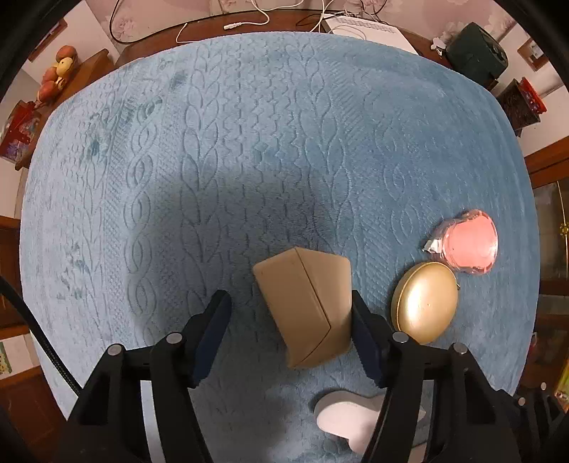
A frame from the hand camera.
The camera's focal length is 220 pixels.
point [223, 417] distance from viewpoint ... 10.9 cm
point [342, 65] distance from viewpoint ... 13.4 cm
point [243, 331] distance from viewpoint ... 11.6 cm
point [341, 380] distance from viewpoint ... 11.5 cm
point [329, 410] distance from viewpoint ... 9.8 cm
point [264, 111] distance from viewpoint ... 12.7 cm
